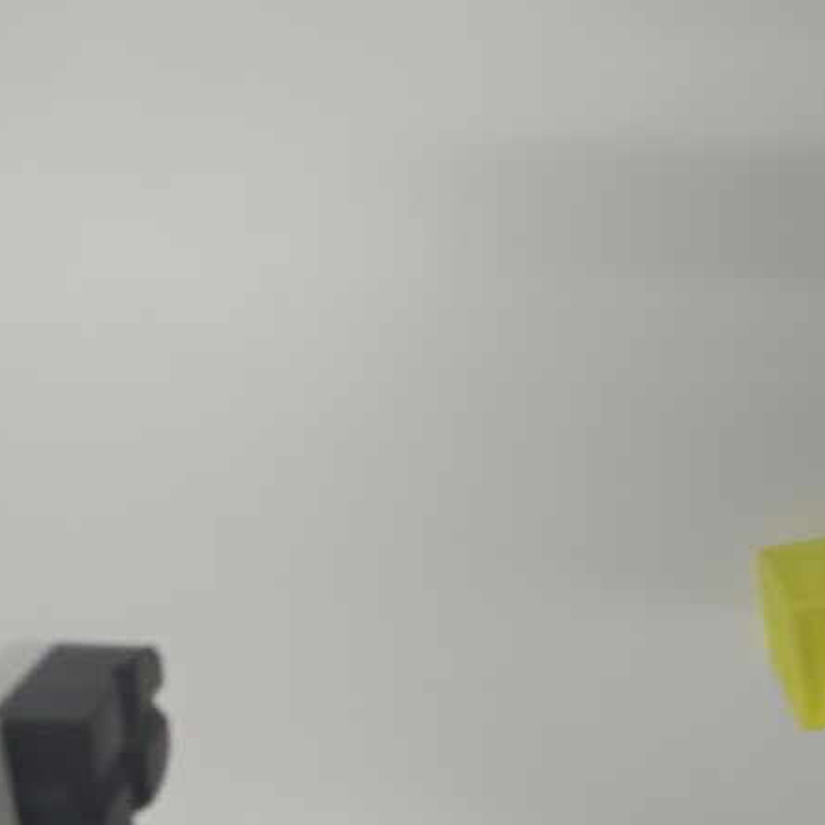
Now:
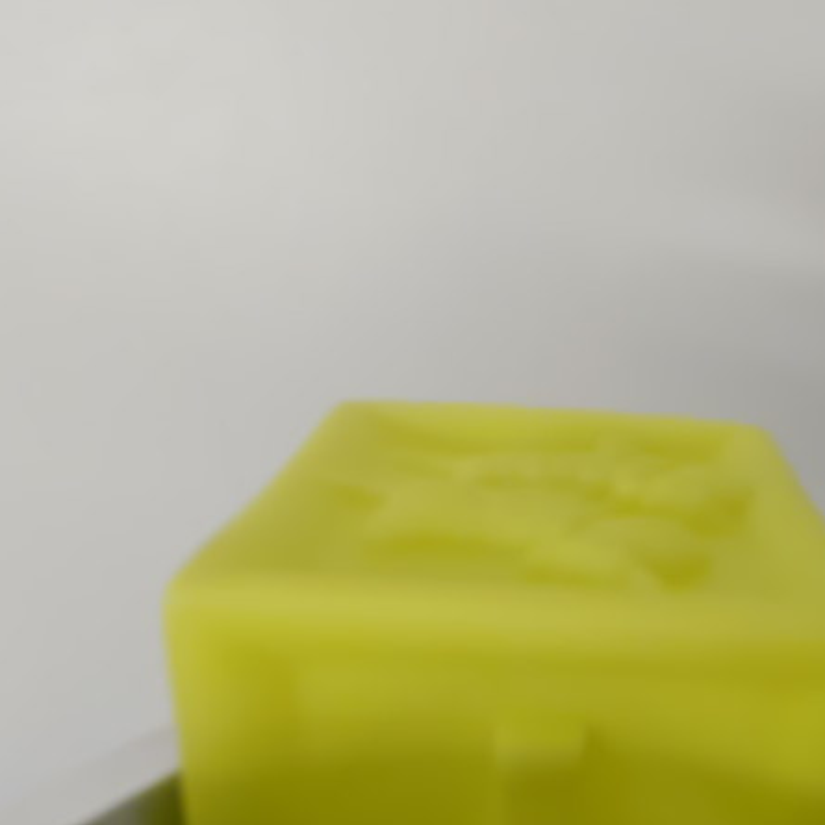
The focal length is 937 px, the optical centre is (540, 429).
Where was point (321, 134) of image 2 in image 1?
[614, 493]
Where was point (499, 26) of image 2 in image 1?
[754, 376]
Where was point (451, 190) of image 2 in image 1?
[733, 510]
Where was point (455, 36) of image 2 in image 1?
[716, 392]
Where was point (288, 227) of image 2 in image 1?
[598, 571]
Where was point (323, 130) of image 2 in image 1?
[615, 490]
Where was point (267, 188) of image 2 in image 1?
[576, 546]
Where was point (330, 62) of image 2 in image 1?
[613, 436]
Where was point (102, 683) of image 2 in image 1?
out of view
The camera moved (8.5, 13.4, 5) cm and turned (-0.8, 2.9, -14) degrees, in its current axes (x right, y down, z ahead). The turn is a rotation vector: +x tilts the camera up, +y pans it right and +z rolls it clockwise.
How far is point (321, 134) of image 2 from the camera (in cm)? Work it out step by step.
Match in image 1: (614, 493)
Lens distortion: small
Corrected for the turn = (614, 493) rotated by (0.8, -2.9, 14) degrees = (551, 490)
Parallax in y = 490 - 134 = 356 px
Pixels from centre = 490 - 429 = 61 px
Depth = (focal length · move down - pixels from centre · move ahead) / parallax = (937 · 13.4 - 61 · 5) / 356 = (12555.8 - 305) / 356 = 12250.8 / 356 = 34.4 cm
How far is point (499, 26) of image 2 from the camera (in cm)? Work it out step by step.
Match in image 1: (754, 376)
Lens distortion: small
Corrected for the turn = (754, 376) rotated by (0.8, -2.9, 14) degrees = (713, 411)
Parallax in y = 411 - 26 = 385 px
Pixels from centre = 411 - 429 = -18 px
Depth = (focal length · move down - pixels from centre · move ahead) / parallax = (937 · 13.4 - (-18) · 5) / 385 = (12555.8 - (-90)) / 385 = 12645.8 / 385 = 32.8 cm
